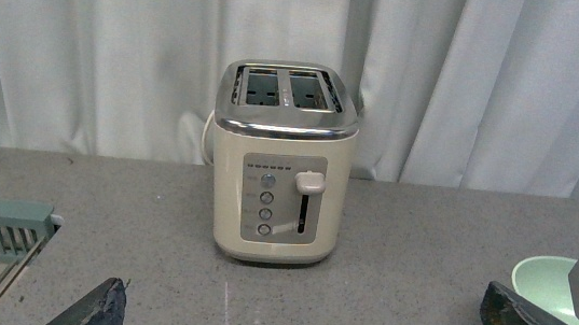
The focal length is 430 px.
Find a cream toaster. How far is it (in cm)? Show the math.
Position in the image: (285, 130)
Opposite edges: (214, 161), (350, 161)
Size in the image = 350 - 214 = 136 px
Physical size: about 14.3 cm
Distance = focal length * physical size / size in the image = 430 * 14.3 / 136 = 45.2 cm
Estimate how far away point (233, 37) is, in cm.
62.5
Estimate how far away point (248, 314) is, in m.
0.454
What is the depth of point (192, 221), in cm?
59.7
